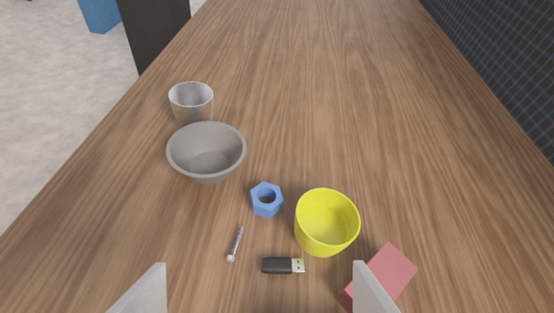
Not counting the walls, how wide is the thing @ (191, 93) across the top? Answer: about 2 inches
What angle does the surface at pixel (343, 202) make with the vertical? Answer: about 4°
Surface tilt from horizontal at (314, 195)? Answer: about 85°
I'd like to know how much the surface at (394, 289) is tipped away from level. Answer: about 0°
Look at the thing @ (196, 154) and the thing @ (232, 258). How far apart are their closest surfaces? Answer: about 2 inches
